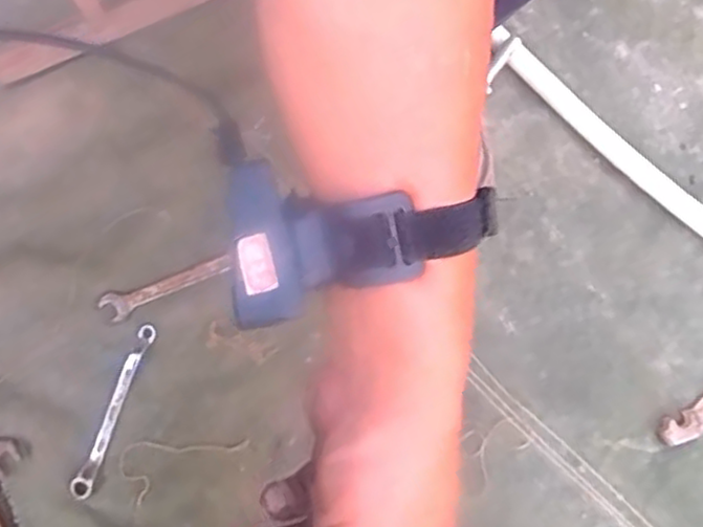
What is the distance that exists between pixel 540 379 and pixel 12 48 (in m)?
0.551

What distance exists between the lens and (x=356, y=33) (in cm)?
27.0

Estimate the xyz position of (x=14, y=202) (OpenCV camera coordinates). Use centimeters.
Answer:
(-29.5, -5.5, 63.4)

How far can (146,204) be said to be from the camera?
0.639 m

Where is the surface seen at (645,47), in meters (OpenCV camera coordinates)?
(0.277, -0.205, 0.674)

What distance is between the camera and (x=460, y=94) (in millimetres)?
283

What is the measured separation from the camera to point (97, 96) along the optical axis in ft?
2.151

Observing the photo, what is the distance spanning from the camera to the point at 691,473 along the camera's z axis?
0.598 metres

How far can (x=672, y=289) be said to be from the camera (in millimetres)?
622

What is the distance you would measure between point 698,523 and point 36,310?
1.825ft

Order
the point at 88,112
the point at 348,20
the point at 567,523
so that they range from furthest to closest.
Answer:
the point at 88,112, the point at 567,523, the point at 348,20

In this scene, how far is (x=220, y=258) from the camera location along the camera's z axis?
24.66 inches

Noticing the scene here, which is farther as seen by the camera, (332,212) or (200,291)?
(200,291)

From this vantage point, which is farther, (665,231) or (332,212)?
(665,231)

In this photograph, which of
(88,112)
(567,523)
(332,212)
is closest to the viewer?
(332,212)

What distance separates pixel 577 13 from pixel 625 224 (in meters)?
0.212

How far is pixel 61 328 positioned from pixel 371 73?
1.433 ft

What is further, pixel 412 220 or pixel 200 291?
pixel 200 291

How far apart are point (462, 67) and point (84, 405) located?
45.3 centimetres

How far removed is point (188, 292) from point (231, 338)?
5.5 centimetres

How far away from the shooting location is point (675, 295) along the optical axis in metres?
0.620

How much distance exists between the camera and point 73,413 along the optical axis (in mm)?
598

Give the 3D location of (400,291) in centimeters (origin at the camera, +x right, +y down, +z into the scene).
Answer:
(2.0, 1.1, 30.0)
